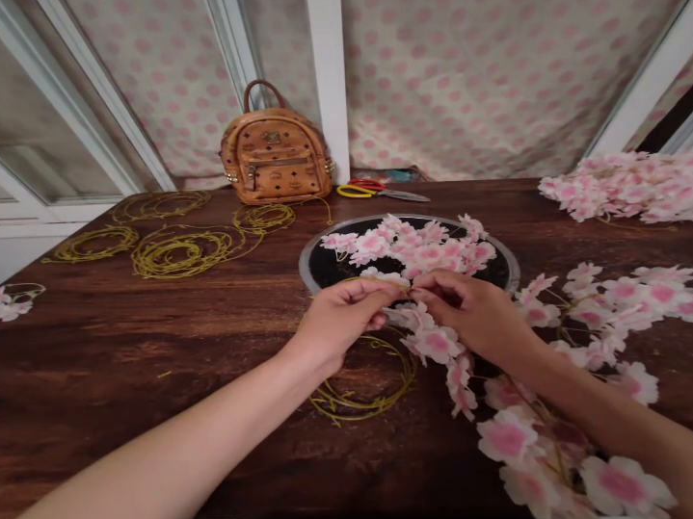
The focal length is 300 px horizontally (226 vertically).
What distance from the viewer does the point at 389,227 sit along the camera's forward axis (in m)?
0.475

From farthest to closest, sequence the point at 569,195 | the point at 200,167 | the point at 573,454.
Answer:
the point at 200,167, the point at 569,195, the point at 573,454

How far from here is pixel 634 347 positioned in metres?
0.313

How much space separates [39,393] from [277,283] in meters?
0.276

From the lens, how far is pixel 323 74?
1.764 feet

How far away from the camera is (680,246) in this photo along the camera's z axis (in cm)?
45.6

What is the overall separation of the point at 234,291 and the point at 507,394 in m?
0.340

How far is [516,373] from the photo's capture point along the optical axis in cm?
22.5

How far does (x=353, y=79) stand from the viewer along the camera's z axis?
25.05 inches

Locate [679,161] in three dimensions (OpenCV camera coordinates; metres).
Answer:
(0.516, -0.202, 0.474)

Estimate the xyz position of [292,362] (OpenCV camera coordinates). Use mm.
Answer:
(-42, 104, 227)

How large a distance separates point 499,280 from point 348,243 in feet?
0.716

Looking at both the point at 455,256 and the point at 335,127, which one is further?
the point at 335,127

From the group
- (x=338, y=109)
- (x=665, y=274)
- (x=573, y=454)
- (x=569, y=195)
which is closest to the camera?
(x=573, y=454)

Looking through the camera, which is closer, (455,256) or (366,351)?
(366,351)

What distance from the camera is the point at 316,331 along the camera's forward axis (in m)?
0.242

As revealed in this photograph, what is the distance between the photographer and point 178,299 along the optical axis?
1.308 ft

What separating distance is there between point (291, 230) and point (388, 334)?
0.305 m

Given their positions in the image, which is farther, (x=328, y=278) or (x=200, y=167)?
(x=200, y=167)

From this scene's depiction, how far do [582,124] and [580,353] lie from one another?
2.504 ft

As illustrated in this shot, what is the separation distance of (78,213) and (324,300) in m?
0.939

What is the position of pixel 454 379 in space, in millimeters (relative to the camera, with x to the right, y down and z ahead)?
(87, 128, 240)

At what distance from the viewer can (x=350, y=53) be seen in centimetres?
59.7
